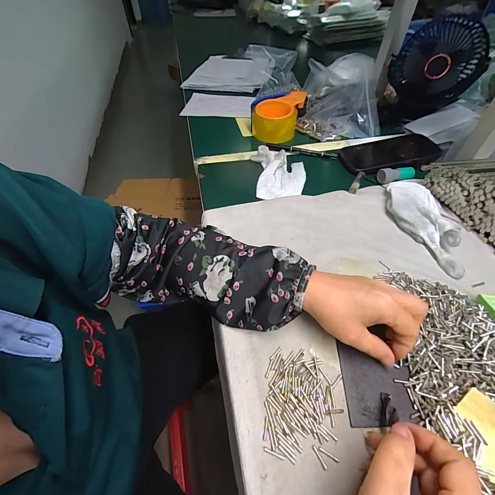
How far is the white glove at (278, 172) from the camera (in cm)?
47.8
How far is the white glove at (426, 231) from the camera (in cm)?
37.4
